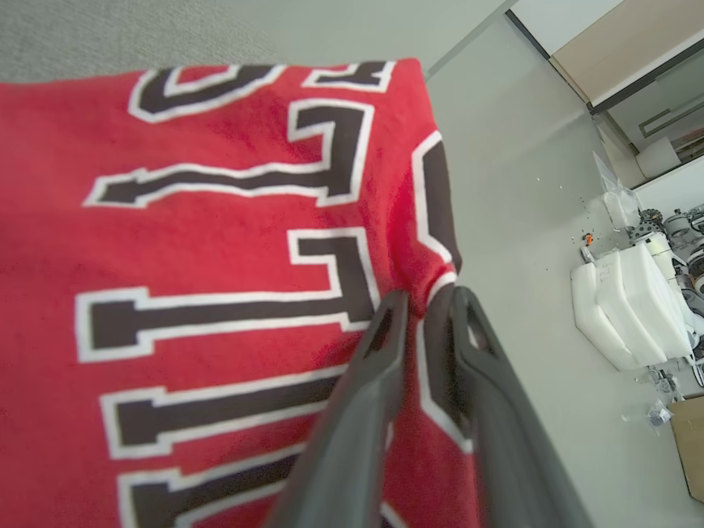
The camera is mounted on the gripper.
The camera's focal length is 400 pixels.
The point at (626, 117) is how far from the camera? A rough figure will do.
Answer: around 3.67m
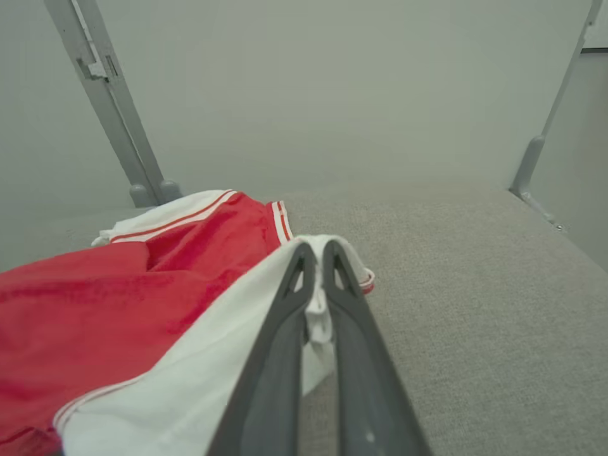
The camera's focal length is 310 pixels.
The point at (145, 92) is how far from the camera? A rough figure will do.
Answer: around 0.59m
